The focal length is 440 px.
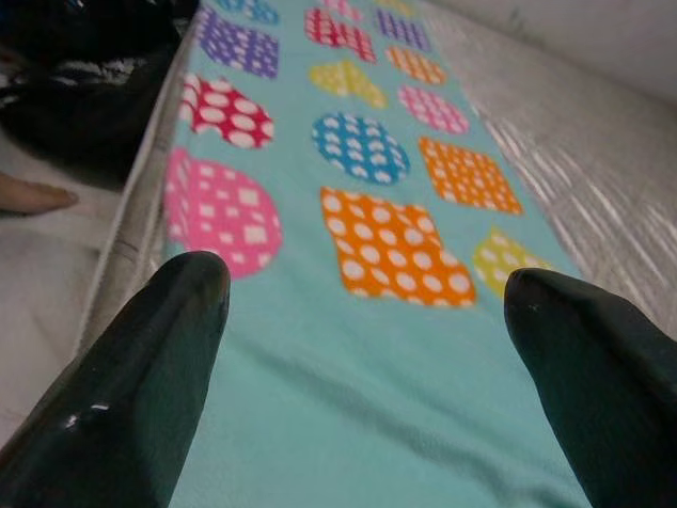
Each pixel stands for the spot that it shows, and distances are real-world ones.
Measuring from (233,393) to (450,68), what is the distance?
84.8cm

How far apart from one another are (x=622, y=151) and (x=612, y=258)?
1.663 feet

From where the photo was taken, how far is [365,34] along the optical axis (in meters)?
0.835

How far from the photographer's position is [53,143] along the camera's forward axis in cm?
84.6

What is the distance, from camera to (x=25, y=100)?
859 millimetres

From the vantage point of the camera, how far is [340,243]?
0.409 meters

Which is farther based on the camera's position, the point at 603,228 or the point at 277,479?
the point at 603,228

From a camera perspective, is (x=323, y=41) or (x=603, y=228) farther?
(x=323, y=41)

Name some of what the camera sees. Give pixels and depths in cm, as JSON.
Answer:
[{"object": "teal cloth", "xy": [348, 403], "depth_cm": 29.8}]

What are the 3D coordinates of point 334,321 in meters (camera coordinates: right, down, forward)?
(-0.003, 0.053, 0.343)

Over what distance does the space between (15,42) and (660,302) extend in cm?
129.3

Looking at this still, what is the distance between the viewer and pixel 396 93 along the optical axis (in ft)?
2.310

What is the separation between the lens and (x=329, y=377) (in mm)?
307

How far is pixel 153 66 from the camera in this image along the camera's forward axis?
31.10 inches

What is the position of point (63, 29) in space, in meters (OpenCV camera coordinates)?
(-0.575, -0.471, 0.912)

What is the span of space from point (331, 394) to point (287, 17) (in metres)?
0.674

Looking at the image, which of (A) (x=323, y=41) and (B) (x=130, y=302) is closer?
(B) (x=130, y=302)

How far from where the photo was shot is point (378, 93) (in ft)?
2.225
